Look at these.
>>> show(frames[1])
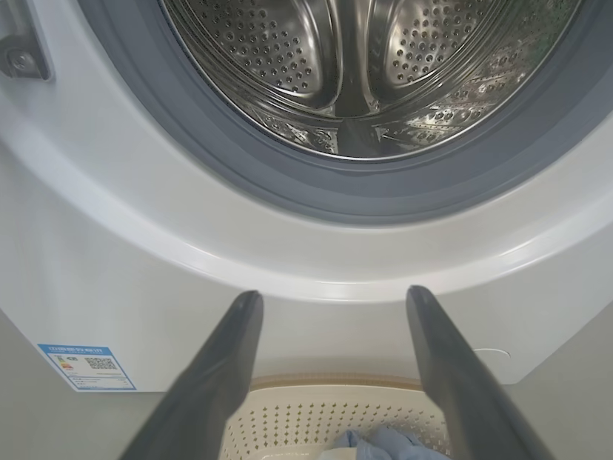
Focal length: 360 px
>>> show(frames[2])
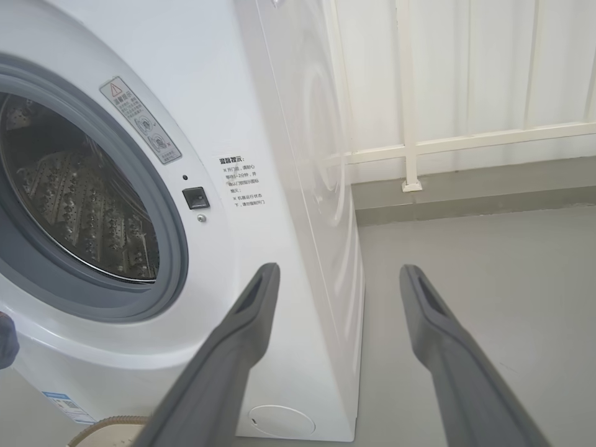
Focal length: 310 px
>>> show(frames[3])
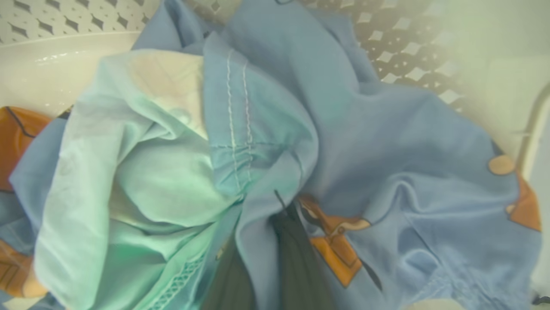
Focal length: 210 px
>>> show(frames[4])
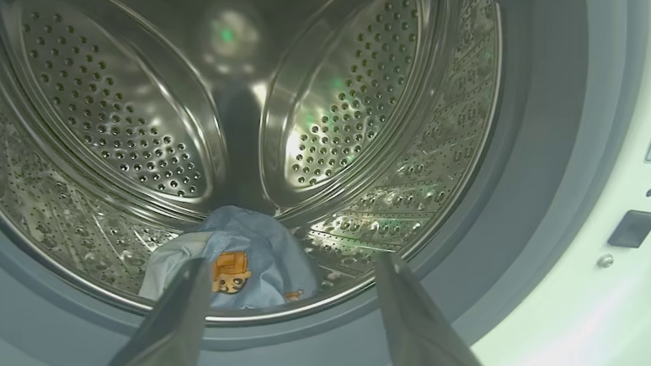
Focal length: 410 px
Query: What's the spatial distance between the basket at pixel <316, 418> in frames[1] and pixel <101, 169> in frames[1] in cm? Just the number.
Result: 32.6
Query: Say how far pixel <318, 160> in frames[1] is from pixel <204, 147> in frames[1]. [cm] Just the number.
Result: 9.9
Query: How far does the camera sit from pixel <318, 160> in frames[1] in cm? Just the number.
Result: 31.3
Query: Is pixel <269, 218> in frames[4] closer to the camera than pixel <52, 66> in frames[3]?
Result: Nope
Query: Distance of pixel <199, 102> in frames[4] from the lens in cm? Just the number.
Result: 49.2
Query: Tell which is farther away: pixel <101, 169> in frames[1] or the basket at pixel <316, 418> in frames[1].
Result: basket at pixel <316, 418> in frames[1]
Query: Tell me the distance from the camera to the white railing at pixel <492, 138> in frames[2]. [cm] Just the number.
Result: 103.8
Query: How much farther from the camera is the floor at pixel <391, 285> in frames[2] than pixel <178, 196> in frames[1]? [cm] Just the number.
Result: 55.0
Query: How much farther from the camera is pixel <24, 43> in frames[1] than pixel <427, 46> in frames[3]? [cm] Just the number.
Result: 10.9
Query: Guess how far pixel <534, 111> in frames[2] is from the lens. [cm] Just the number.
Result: 98.1
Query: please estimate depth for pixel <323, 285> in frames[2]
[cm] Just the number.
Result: 36.3
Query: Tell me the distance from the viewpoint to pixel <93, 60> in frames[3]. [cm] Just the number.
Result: 11.8
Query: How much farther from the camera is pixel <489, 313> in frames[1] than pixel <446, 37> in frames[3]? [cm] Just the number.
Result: 26.7
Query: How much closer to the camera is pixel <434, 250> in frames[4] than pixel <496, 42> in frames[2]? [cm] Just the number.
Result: 67.0
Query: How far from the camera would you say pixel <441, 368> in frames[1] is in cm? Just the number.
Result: 7.3
